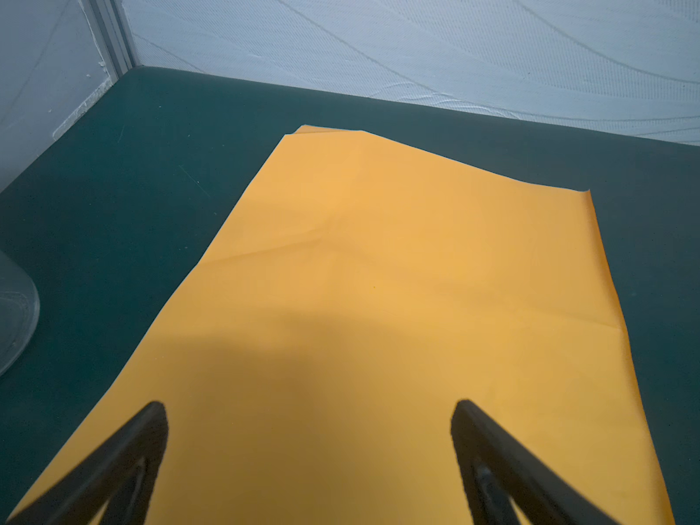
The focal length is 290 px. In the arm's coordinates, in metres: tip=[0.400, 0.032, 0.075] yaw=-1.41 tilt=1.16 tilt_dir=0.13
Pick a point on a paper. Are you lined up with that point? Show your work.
Paper: at (399, 281)
Going straight down, the gripper lands at: (296, 454)
Gap right in the image ~ 0.070 m
Gap up in the image ~ 0.097 m
Image right, in the arm's axes = (cos(yaw), sin(yaw)) = (cos(-1.41), sin(-1.41)) = (0.160, -0.987)
Image up, in the arm's axes = (-sin(yaw), cos(yaw)) = (0.987, 0.160)
Move = gap right * image right + gap up * image up = 0.070 * (0.160, -0.987) + 0.097 * (0.987, 0.160) = (0.107, -0.054) m
Goal = tip + move = (0.400, 0.032) + (0.107, -0.054) = (0.507, -0.022) m
Distance to move = sqrt(0.107**2 + (-0.054)**2) = 0.120 m
Lined up (within 0.02 m)? 0.120 >= 0.02, so no
